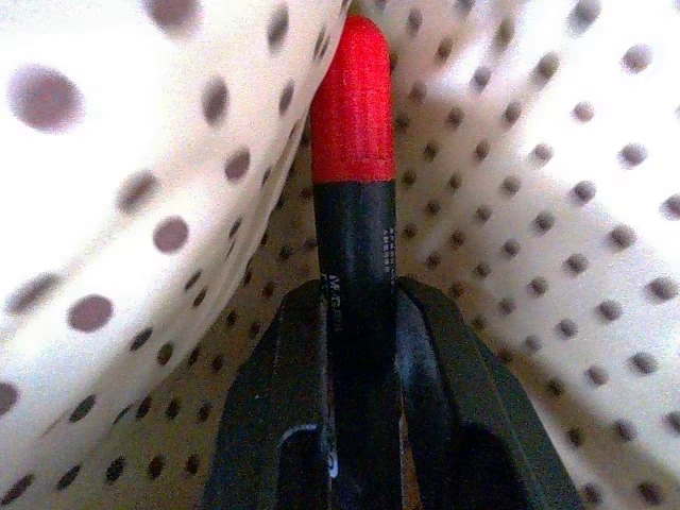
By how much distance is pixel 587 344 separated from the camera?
9.1 centimetres

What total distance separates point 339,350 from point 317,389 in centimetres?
2.7

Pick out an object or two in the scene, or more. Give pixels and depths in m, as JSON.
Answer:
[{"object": "red marker", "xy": [353, 118], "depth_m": 0.083}]

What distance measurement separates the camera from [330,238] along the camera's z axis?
8.8 centimetres

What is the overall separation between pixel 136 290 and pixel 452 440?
5.3 centimetres

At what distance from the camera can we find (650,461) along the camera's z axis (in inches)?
3.25

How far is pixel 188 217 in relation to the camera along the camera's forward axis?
2.74 inches

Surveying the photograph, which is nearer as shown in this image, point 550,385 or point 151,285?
point 151,285

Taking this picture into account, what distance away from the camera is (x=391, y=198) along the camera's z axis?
0.088 m

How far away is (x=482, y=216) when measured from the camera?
0.104 metres

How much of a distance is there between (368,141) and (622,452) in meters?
0.082

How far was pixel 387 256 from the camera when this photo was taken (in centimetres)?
9.0

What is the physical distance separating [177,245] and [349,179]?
0.115ft

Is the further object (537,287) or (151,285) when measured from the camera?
(537,287)

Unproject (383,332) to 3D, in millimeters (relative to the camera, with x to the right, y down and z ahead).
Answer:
(10, 17, 90)

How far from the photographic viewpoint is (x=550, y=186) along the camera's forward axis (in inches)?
3.67

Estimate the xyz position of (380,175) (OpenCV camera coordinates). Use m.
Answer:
(0.009, -0.016, 0.085)
